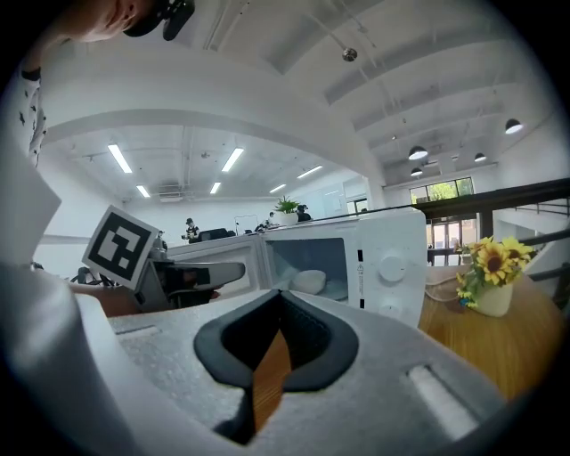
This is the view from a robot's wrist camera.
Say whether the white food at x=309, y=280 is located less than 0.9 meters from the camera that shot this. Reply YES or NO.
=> YES
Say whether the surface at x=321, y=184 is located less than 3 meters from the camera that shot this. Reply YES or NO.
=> NO
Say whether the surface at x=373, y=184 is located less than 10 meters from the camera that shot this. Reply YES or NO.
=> YES
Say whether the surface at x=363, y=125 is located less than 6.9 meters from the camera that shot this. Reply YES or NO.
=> YES
